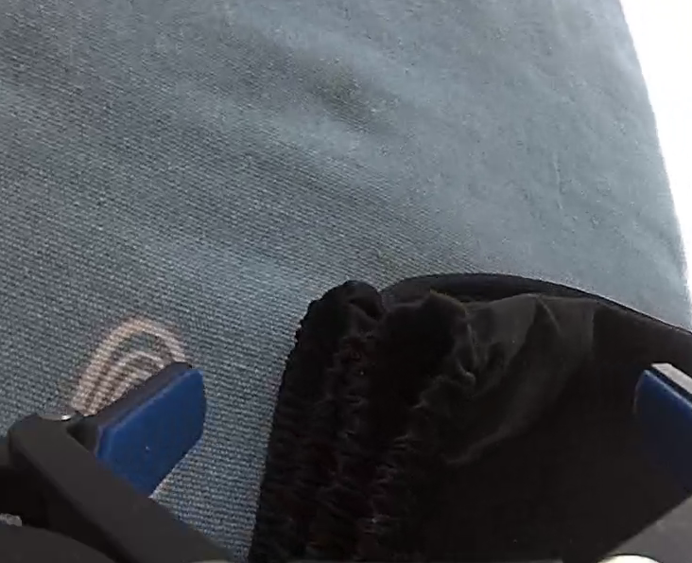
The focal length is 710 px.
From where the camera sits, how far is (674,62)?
0.449 meters

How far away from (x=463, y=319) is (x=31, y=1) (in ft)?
0.496

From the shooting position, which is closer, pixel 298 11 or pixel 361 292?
pixel 361 292

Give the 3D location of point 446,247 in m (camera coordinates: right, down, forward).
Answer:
(0.035, -0.012, 0.244)

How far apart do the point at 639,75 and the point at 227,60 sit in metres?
0.296

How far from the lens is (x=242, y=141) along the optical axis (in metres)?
0.209

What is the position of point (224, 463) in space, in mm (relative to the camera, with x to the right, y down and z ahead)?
(-31, 47, 175)

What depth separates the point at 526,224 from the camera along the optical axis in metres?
0.275

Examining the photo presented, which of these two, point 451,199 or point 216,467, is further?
point 451,199

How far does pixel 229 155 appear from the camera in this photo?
20.5 cm

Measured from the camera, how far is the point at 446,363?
0.545ft

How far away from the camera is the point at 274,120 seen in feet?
0.717

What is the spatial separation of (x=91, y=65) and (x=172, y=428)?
11.2 cm

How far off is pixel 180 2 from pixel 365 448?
0.149m

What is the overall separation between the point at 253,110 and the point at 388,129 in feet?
0.178

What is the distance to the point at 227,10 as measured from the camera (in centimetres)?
22.2

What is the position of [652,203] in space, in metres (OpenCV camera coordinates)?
(0.162, -0.039, 0.347)

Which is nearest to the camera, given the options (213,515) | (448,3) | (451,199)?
(213,515)

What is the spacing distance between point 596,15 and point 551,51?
88 millimetres

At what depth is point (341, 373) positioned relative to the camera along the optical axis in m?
0.172

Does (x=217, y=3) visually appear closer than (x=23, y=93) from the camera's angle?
No

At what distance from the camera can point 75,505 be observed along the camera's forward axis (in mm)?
74

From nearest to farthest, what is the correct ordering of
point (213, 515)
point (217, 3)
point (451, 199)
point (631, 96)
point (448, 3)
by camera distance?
point (213, 515) < point (217, 3) < point (451, 199) < point (448, 3) < point (631, 96)
